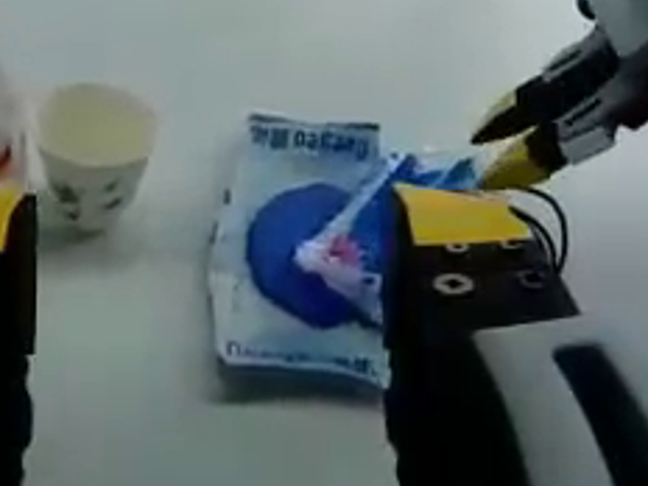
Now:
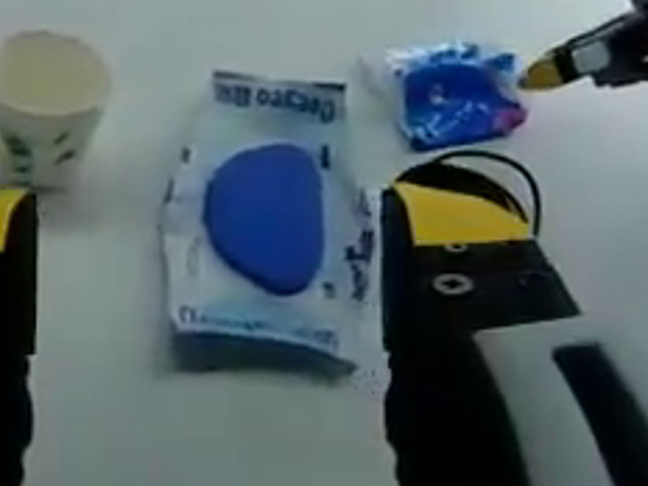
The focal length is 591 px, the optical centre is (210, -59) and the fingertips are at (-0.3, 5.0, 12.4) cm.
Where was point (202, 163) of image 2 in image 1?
[243, 204]
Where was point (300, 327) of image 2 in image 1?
[340, 357]
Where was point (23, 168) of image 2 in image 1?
[71, 215]
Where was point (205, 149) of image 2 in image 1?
[245, 191]
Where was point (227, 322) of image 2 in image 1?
[270, 355]
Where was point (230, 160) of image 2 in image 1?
[270, 201]
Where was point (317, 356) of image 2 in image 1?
[355, 383]
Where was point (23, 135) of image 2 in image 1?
[74, 185]
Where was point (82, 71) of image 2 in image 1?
[131, 123]
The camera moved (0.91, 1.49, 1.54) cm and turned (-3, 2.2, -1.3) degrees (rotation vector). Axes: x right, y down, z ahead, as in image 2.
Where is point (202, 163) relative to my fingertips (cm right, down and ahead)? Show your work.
Same point in image 1: (243, 204)
Lens distortion: too large to triangulate
Estimated depth ≈ 36.3 cm
Right of the camera ≈ -0.5 cm
Down from the camera ≈ 14.4 cm
Offset = (right, down, depth) − fingertips = (-0.5, 14.4, 36.3) − (-0.3, 5.0, 12.4) = (-0.2, 9.4, 23.9) cm
Between the fingers? no
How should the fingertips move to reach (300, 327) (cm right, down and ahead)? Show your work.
Same point in image 1: (340, 357)
Lens distortion: too large to triangulate
Estimated depth ≈ 26.7 cm
Right of the camera ≈ 4.9 cm
Down from the camera ≈ 20.9 cm
Offset = (right, down, depth) − fingertips = (4.9, 20.9, 26.7) − (-0.3, 5.0, 12.4) = (5.2, 15.9, 14.3) cm
Between the fingers? no
